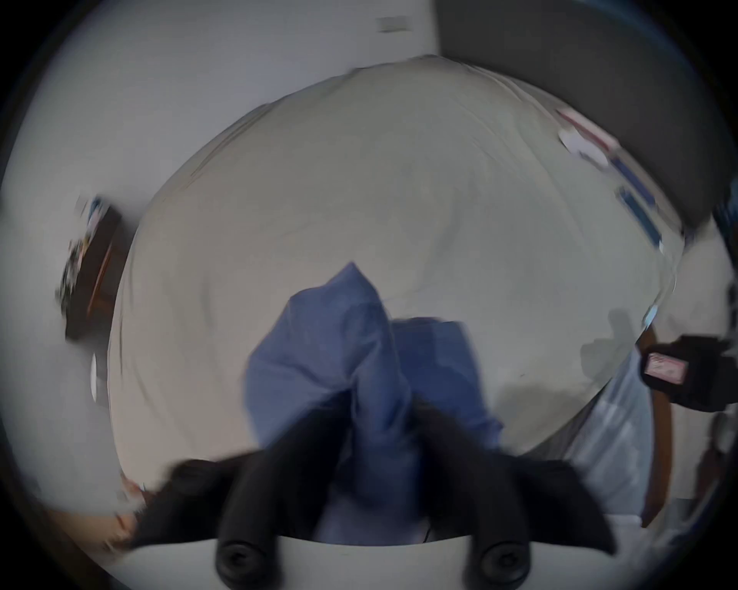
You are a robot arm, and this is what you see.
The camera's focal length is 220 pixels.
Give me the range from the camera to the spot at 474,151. About 25.2 centimetres.
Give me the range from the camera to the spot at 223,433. About 19.2 centimetres.
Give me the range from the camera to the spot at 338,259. About 23.6 centimetres.
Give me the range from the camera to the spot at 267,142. About 48.3 centimetres.
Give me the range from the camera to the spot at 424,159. About 26.8 centimetres.
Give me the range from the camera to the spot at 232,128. About 81.1 centimetres.
